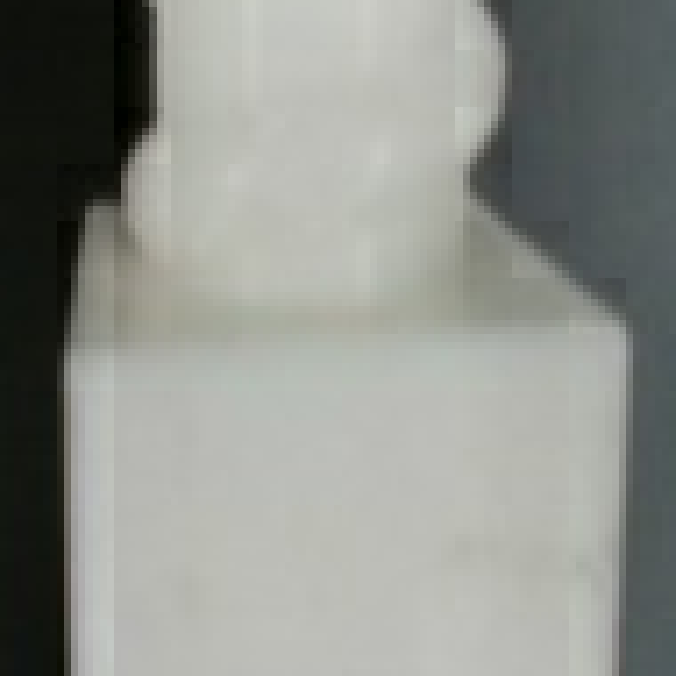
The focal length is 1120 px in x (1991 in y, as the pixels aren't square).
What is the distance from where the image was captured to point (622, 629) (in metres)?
0.10

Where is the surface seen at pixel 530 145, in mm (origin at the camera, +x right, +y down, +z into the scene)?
(16, -9, 97)

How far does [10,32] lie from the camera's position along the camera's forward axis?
0.09m

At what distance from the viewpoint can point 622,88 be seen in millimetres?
98

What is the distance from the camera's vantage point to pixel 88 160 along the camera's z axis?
0.297 feet

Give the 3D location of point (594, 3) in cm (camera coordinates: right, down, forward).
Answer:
(2.1, -1.6, 9.7)

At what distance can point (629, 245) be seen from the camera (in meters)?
0.10

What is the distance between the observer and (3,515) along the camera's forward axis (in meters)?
0.09

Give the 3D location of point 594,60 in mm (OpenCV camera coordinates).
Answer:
(21, -13, 97)

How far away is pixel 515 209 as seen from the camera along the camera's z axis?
3.85 inches

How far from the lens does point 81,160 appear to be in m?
0.09

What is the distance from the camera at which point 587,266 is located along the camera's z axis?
0.10m
